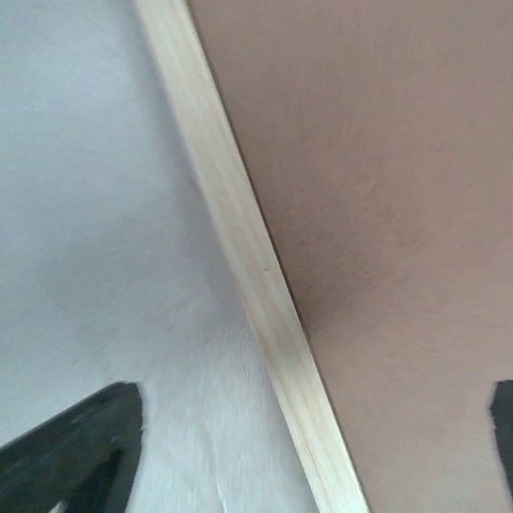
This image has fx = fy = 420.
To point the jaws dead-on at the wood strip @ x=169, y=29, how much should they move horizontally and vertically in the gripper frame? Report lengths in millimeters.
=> Move the gripper 54 mm left and 82 mm up.
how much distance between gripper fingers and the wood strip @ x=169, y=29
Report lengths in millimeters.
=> Close to 139 mm.
